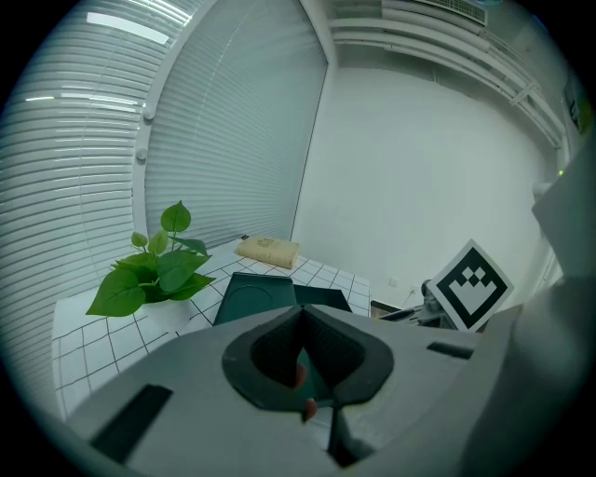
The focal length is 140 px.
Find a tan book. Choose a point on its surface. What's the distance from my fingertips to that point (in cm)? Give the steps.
Where the fingertips would meet: pixel (308, 302), depth ≈ 11.0 cm
Tan book: pixel (267, 249), depth ≈ 52.0 cm
Ahead = object depth - fingertip depth = 52.0 - 11.0 = 41.0 cm
Right of the fingertips ≈ -12.3 cm
Down from the fingertips ≈ -1.1 cm
Distance = √(ahead² + right² + down²) = √(41.0² + (-12.3)² + (-1.1)²) = 42.8 cm
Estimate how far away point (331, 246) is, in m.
1.24
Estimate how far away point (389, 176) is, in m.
0.96
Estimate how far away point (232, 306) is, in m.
0.22
